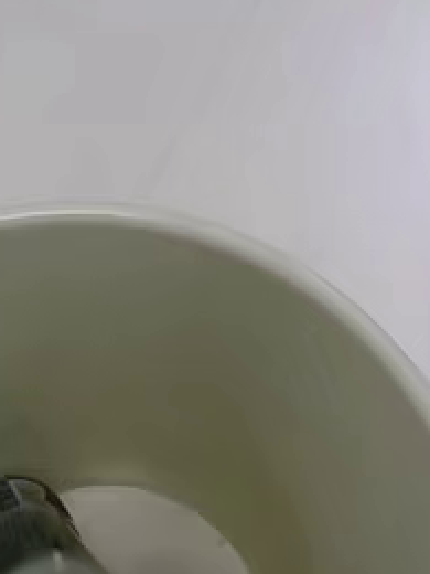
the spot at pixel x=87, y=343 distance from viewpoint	10.9 inches
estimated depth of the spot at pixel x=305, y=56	21.6 inches
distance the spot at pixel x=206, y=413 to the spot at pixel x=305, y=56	12.0 inches
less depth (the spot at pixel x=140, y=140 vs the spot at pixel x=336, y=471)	The spot at pixel x=336, y=471
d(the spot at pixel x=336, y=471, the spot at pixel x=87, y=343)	3.5 inches
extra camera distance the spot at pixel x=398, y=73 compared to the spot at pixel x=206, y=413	9.4 inches
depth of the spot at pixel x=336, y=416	9.8 inches
